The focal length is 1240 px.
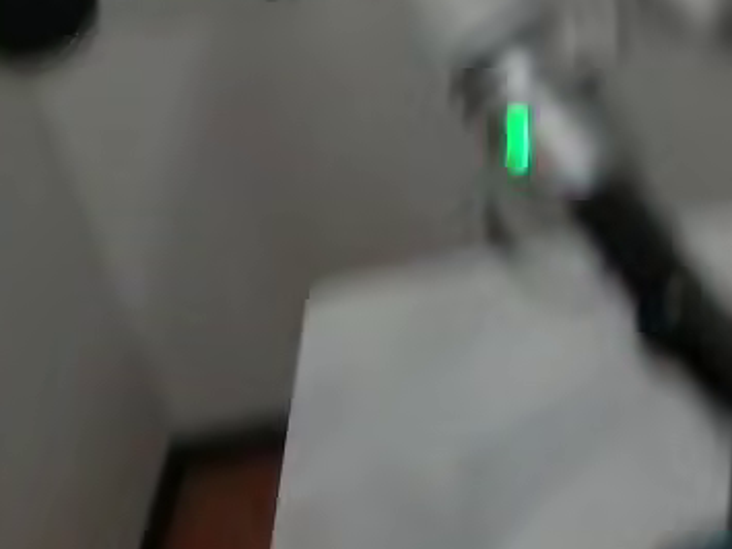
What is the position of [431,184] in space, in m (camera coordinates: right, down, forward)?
(0.087, -0.118, 1.652)

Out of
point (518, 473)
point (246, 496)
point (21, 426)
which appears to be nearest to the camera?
point (518, 473)

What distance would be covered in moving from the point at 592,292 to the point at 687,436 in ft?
0.690

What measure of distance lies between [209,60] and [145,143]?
5.96 inches

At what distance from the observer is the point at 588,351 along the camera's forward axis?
81.1cm

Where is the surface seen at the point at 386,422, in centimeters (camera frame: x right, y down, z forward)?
(1.3, 9.2, 77.9)

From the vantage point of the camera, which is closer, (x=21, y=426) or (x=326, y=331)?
(x=326, y=331)

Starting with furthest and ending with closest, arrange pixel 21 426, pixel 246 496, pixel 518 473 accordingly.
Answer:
pixel 246 496
pixel 21 426
pixel 518 473

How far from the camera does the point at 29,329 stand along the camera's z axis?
1.533 meters

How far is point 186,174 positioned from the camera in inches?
67.03

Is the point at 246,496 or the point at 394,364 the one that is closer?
the point at 394,364

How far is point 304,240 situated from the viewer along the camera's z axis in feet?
5.672

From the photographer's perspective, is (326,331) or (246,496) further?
(246,496)

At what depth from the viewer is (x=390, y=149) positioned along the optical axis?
1.641 m

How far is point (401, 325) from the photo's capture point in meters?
0.909

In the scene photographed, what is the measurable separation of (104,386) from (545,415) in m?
1.105

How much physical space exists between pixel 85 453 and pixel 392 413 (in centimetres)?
94.7

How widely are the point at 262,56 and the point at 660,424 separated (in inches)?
39.99

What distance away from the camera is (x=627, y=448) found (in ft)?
2.279

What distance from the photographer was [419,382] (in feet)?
2.690

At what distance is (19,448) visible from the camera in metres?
1.453

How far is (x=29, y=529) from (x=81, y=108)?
569 mm

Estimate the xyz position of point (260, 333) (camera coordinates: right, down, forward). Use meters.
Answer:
(-0.153, 0.086, 1.813)
